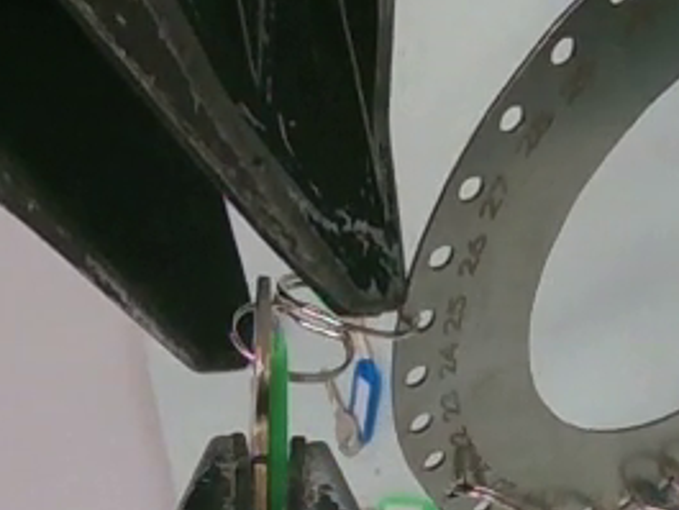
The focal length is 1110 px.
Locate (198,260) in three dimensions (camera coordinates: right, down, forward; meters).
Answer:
(-0.024, 0.001, 0.183)

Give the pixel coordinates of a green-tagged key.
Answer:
(278, 380)

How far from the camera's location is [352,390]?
618mm

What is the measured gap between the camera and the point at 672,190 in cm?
44.4

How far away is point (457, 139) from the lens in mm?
543

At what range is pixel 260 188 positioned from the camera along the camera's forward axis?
0.148 meters

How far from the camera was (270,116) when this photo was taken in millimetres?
150

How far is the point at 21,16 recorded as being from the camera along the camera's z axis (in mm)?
174

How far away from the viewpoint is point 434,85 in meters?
0.557

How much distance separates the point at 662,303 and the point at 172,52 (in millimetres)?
348

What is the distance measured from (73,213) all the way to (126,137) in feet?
0.058

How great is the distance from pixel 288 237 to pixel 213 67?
25mm

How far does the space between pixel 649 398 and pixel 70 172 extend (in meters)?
0.338

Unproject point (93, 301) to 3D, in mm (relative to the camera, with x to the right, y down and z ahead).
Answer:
(-187, 36, 828)

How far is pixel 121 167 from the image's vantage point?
0.583ft
